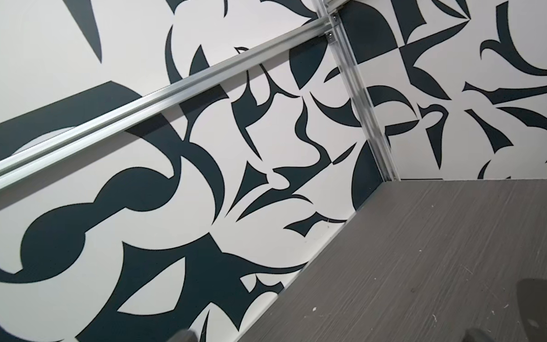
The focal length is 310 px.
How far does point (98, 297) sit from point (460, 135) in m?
0.75

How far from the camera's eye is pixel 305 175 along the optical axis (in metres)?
0.72

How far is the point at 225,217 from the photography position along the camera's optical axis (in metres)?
0.61

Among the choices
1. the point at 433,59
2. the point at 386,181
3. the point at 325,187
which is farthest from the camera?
the point at 386,181

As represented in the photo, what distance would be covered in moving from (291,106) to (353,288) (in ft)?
1.30

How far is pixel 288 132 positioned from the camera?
27.63 inches

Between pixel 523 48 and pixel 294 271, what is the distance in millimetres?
613

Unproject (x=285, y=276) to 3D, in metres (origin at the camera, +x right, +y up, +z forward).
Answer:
(0.031, -0.217, 0.674)

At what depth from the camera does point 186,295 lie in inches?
22.22

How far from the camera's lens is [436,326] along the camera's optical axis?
0.37m

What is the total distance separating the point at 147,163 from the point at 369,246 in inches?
17.01

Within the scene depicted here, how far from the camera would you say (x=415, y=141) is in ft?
2.48

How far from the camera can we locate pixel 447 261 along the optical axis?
0.45m

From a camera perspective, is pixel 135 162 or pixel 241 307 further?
pixel 241 307

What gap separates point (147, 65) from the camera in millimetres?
561

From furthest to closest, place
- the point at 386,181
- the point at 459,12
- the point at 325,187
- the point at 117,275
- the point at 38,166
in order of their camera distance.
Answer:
the point at 386,181
the point at 325,187
the point at 459,12
the point at 117,275
the point at 38,166

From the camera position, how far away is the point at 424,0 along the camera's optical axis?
58.4cm

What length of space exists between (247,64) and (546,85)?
567 millimetres

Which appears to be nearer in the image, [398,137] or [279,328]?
[279,328]

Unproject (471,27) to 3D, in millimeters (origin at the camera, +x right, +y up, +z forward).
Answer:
(384, 260, 539)

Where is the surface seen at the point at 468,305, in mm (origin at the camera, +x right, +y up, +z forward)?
(263, -170, 371)

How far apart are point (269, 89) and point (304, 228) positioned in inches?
12.03
